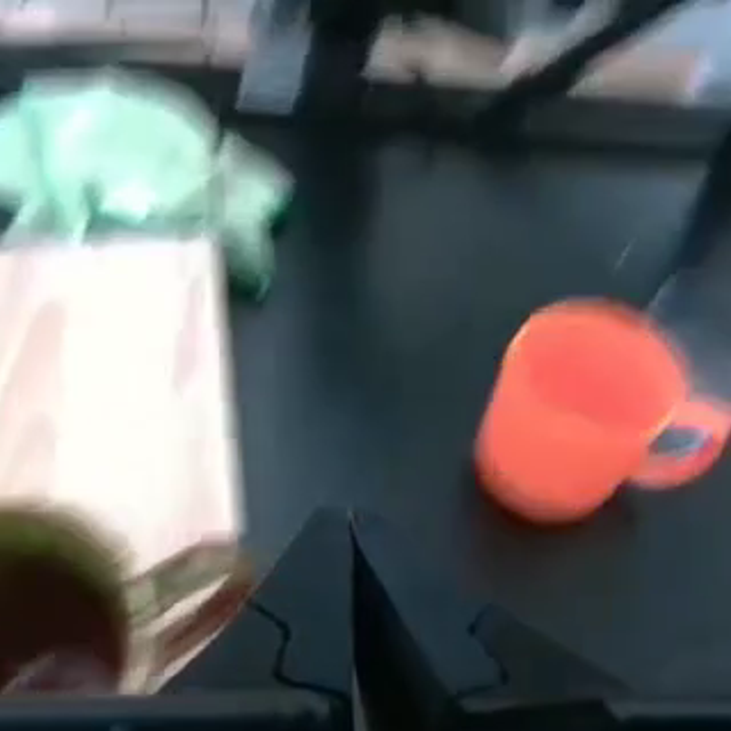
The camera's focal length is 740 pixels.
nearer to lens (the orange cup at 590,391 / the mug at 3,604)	The mug
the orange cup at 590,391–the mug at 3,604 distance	31.9cm
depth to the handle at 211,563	25.1cm
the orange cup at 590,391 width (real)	12.2cm
